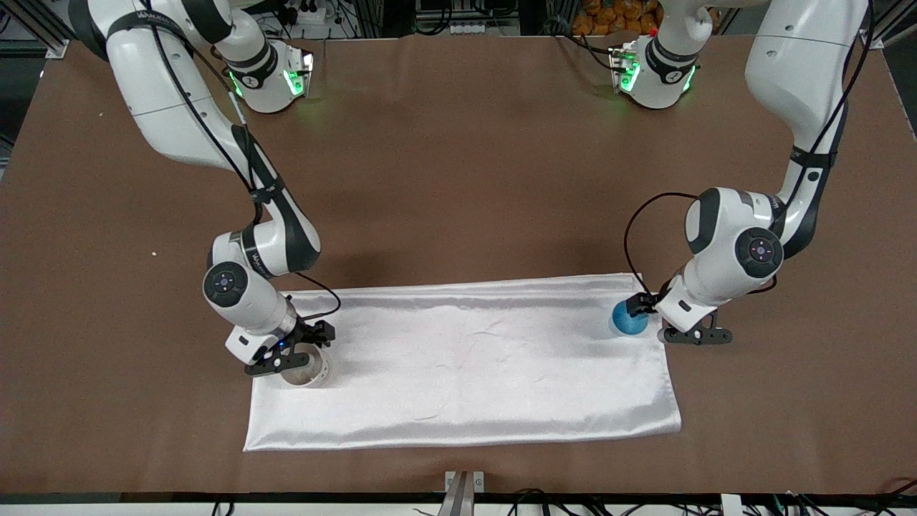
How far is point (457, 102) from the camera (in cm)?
126.4
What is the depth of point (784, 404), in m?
0.994
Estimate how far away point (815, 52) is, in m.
0.587
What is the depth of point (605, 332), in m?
1.042
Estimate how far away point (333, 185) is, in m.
1.196
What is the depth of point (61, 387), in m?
1.038
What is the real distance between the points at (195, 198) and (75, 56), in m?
0.636
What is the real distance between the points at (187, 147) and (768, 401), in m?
1.186
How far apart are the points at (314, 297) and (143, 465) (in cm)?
47.8
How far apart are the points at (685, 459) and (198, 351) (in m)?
1.070
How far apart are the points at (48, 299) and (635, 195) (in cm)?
142.1
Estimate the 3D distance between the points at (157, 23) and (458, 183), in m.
0.697
